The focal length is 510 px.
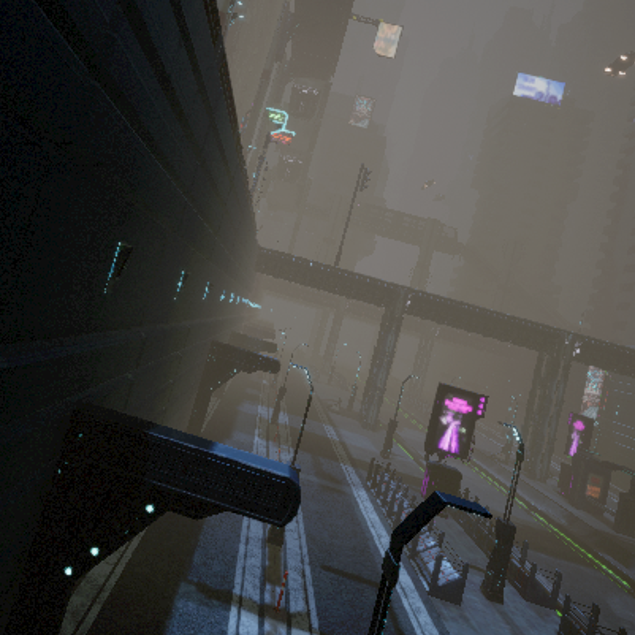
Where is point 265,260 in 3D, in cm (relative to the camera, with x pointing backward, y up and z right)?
(-4269, 493, -461)

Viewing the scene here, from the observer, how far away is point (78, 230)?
6.16 metres

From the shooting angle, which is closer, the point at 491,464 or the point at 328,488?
the point at 328,488

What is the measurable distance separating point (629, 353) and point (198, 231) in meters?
42.5

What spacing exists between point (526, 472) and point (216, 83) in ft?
151

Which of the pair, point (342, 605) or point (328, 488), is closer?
point (342, 605)

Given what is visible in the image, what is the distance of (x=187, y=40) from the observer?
7.67 metres

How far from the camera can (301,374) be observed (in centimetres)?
7142

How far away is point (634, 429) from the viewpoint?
56425 millimetres

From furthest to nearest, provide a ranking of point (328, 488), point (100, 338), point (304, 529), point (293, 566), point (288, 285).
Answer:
point (288, 285), point (328, 488), point (304, 529), point (293, 566), point (100, 338)

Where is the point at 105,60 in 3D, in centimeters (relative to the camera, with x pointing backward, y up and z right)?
(-503, 284, -236)

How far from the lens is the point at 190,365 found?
784 inches

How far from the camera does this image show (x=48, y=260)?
5.59m

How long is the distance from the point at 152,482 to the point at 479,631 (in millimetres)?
13250

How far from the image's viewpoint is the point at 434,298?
1733 inches

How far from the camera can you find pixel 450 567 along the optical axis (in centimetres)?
1809

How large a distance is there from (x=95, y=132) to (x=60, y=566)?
643cm

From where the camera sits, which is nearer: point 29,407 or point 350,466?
point 29,407

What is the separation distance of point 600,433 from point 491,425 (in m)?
23.4

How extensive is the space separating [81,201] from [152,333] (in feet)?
19.9

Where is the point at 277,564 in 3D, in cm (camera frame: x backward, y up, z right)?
(-1628, -723, -134)

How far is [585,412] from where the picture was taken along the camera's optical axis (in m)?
64.1

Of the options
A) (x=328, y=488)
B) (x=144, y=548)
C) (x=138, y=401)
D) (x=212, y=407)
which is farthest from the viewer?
(x=212, y=407)
